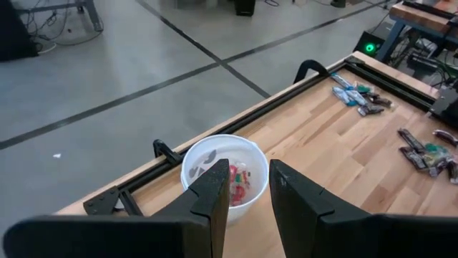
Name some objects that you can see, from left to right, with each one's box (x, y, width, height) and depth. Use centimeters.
- white plastic bucket: [180, 135, 88, 89], 44.8 cm
- green candy packet: [354, 81, 17, 13], 78.7 cm
- dark brown candy bar: [357, 105, 27, 11], 70.8 cm
- dark brown candy bar: [371, 97, 21, 11], 74.0 cm
- dark brown candy bar: [398, 128, 28, 25], 65.5 cm
- dark brown candy bar: [399, 147, 29, 24], 58.5 cm

